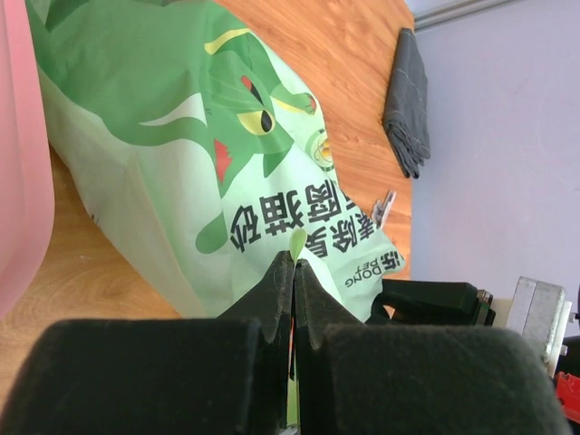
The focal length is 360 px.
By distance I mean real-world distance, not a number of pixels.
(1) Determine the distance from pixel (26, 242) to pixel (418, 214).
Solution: roughly 30.6 in
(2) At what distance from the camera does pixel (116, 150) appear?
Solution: roughly 7.0 in
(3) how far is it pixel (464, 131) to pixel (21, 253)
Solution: roughly 32.1 in
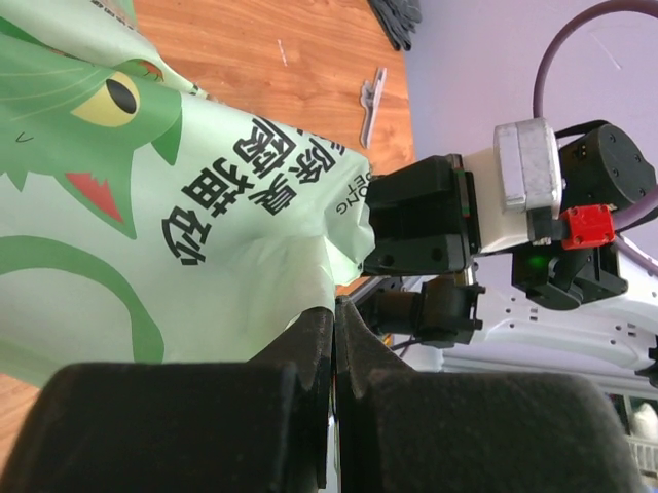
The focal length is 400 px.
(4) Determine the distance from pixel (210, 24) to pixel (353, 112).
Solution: roughly 9.9 in
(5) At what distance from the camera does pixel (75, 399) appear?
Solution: roughly 1.3 in
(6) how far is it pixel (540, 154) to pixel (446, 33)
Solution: roughly 25.6 in
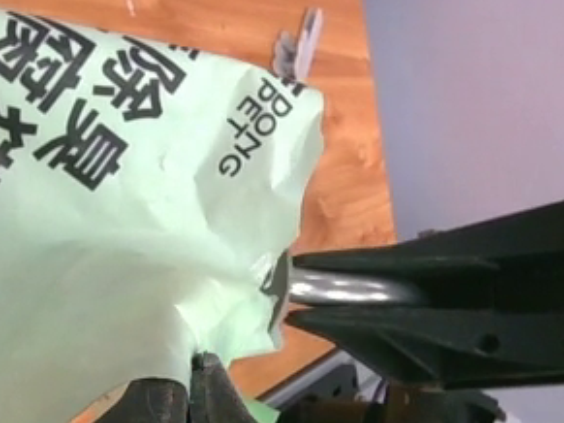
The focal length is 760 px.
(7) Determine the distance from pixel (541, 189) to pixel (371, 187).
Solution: roughly 6.8 in
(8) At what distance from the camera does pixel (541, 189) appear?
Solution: roughly 31.6 in
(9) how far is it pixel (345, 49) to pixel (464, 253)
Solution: roughly 18.6 in
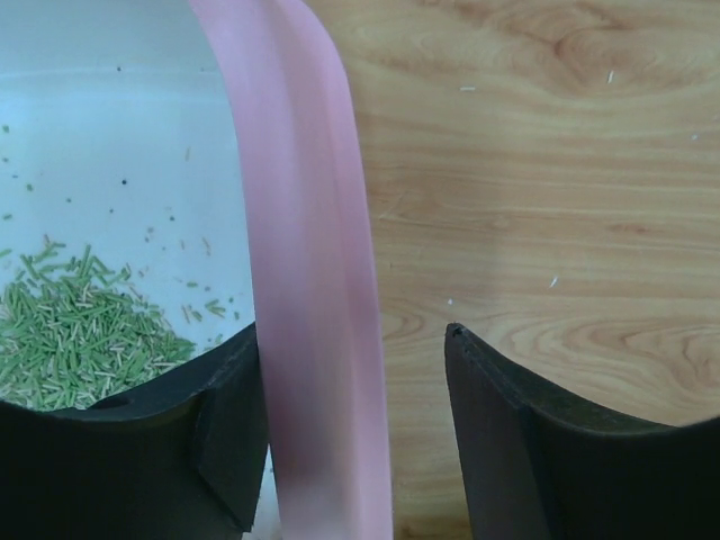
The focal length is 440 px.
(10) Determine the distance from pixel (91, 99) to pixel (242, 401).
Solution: roughly 8.7 in
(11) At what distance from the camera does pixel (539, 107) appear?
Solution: roughly 10.3 in
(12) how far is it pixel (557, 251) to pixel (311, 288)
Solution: roughly 7.8 in
